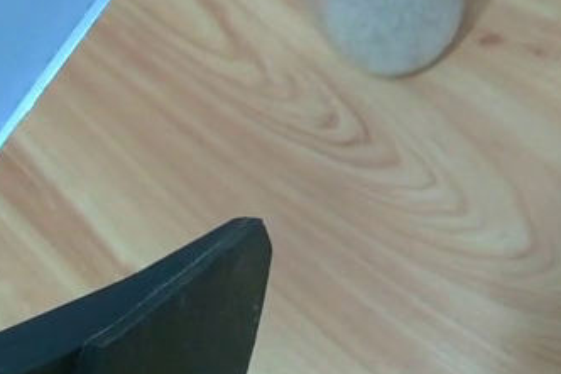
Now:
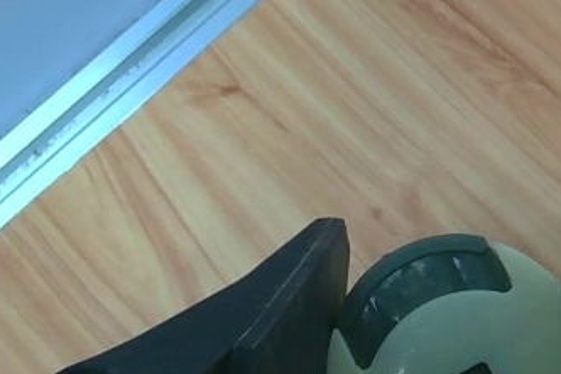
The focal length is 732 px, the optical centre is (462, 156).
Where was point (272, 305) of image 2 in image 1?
on the gripper
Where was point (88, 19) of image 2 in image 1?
out of view
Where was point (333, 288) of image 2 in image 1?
on the gripper
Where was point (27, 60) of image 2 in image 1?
out of view
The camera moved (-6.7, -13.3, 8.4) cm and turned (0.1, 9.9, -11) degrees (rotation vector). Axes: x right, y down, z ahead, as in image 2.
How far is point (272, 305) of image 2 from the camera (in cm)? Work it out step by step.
Same point in image 1: it moves with the camera, so can't triangulate
Depth ≈ 10.0 cm
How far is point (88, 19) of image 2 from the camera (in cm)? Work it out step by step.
Same point in image 1: out of view, so can't triangulate
Depth ≈ 28.8 cm
